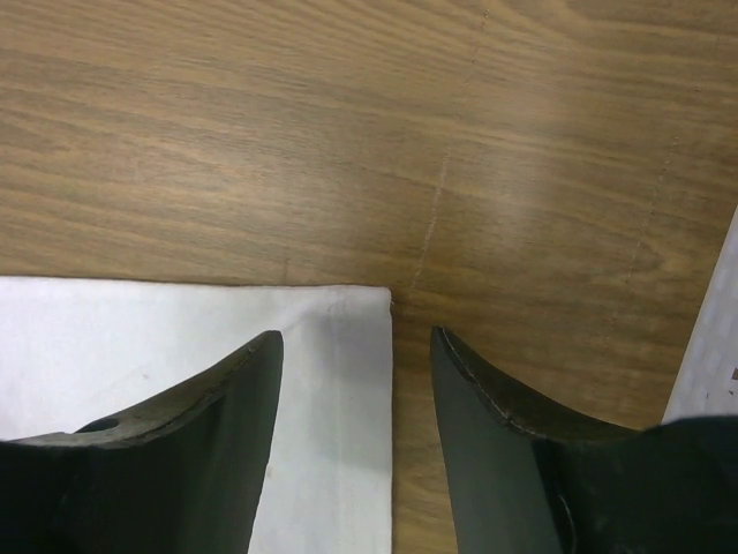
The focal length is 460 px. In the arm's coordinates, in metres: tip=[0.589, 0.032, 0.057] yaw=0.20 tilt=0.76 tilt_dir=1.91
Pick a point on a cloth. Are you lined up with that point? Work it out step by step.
Cloth: at (90, 346)
Spot straight below the gripper: (364, 326)
Error right in the picture ≈ -0.110 m
Error up in the picture ≈ -0.009 m
Picture right, in the arm's axes = (cos(yaw), sin(yaw)) = (cos(0.20), sin(0.20)) = (0.980, 0.199)
Picture up, in the arm's axes = (-sin(yaw), cos(yaw)) = (-0.199, 0.980)
Move = error right · picture right + error up · picture up = -0.110 · (0.980, 0.199) + (-0.009) · (-0.199, 0.980) = (-0.106, -0.031) m
Goal = tip + move = (0.589, 0.032) + (-0.106, -0.031) = (0.483, 0.001) m
Distance to move = √((-0.106)² + (-0.031)²) = 0.110 m
Lined up (within 0.02 m)? 0.110 ≥ 0.02, so no
